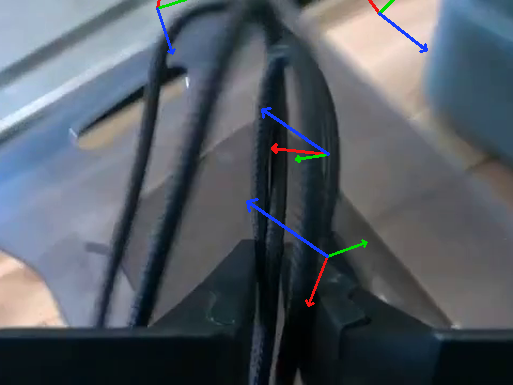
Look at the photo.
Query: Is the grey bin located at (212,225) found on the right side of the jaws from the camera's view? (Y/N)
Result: N
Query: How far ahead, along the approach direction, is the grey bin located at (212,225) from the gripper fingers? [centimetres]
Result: 8 cm
